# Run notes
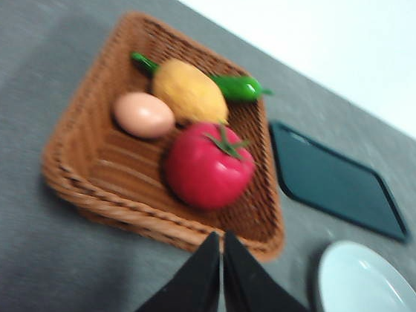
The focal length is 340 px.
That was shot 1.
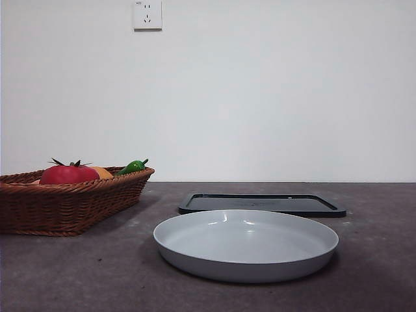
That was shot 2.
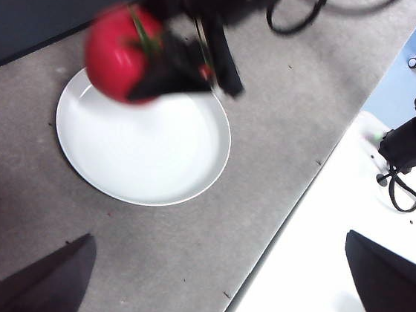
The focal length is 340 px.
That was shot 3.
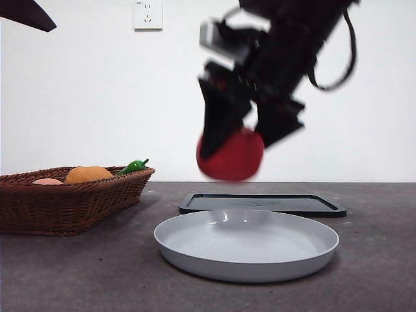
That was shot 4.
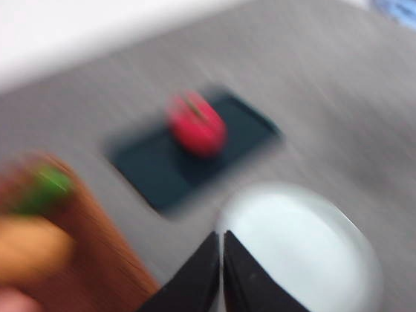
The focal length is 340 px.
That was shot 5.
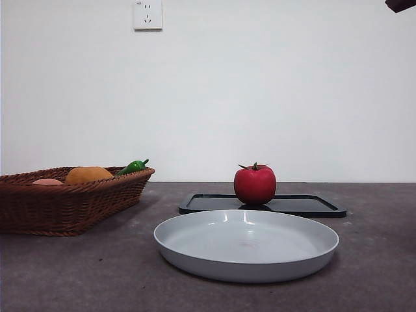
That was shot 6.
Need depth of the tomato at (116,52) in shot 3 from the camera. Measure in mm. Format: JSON {"estimate_mm": 263}
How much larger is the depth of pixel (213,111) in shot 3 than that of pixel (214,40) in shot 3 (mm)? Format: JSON {"estimate_mm": 142}
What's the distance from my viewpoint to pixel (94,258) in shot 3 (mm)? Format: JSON {"estimate_mm": 125}
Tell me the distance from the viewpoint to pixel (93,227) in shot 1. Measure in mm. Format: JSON {"estimate_mm": 271}
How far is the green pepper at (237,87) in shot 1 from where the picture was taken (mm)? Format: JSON {"estimate_mm": 416}
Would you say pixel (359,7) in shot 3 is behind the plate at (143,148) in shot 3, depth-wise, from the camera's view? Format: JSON {"estimate": true}
